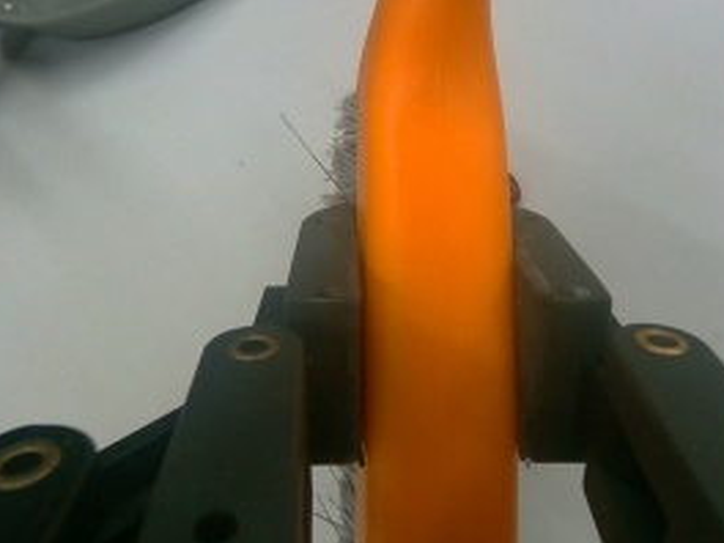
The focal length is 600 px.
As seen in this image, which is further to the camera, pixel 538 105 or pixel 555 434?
pixel 538 105

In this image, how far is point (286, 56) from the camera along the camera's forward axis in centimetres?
28.5

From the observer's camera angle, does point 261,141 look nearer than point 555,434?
No

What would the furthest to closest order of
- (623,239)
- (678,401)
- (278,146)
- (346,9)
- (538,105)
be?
(346,9), (278,146), (538,105), (623,239), (678,401)

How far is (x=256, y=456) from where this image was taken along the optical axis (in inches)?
2.19

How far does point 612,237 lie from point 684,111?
60mm

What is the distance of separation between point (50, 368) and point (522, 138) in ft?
0.686

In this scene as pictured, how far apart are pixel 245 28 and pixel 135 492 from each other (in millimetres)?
281

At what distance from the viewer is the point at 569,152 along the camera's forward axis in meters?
0.222

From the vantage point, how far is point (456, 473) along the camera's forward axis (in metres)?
0.077

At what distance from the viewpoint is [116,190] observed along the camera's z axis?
277mm

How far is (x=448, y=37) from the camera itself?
70mm

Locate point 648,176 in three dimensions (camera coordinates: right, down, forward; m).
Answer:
(0.103, -0.034, 0.209)

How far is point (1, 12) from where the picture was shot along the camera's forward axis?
0.329 metres

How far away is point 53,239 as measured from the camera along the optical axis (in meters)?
0.274

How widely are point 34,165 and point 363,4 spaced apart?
0.182 metres

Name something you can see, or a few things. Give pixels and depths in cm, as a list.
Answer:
- handle (434, 207): 6.9 cm

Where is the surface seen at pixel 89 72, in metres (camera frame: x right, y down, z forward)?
(-0.147, -0.107, 0.322)
